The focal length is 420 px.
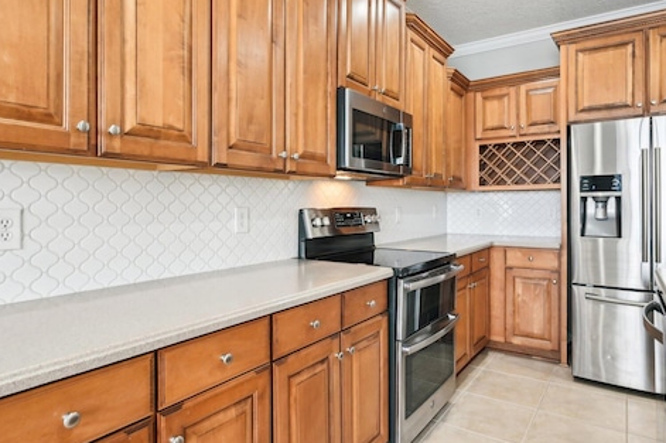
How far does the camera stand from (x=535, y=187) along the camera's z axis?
344 cm

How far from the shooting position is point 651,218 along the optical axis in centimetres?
251

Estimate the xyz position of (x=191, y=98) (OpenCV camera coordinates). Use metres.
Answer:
(-0.48, -0.42, 1.44)

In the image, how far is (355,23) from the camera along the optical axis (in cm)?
214

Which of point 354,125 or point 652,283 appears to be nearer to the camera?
point 354,125

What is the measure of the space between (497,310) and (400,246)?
1.06 metres

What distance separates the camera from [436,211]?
3.89m

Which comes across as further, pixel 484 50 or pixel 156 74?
pixel 484 50

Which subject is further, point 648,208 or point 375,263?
point 648,208

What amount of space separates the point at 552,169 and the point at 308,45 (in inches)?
106

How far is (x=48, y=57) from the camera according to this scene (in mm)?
1110

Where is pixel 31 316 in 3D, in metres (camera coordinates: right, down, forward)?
(-0.81, 0.25, 1.20)

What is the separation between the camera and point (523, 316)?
3209 mm

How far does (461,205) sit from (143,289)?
10.6 ft

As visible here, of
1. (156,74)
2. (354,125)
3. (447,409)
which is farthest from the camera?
(447,409)

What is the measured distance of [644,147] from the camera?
253 cm

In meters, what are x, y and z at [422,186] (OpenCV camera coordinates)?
(0.68, -0.27, 3.10)

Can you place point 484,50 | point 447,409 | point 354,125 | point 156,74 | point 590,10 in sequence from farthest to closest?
point 484,50 > point 590,10 > point 447,409 > point 354,125 > point 156,74

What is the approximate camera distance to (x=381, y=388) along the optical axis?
6.32 feet

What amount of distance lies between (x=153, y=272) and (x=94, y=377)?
768 mm

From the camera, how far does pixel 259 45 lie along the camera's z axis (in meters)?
1.66

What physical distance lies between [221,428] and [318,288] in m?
0.53

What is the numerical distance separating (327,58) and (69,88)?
3.76 feet
